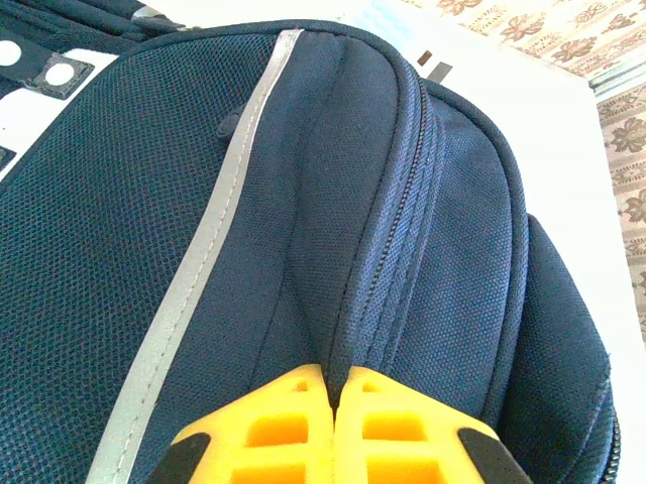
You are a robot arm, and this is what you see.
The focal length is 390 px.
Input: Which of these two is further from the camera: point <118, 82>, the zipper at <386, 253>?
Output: point <118, 82>
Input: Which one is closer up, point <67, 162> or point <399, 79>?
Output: point <399, 79>
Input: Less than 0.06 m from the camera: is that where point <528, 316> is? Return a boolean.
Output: False
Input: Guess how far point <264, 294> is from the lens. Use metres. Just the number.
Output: 0.121
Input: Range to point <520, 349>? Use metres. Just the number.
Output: 0.120
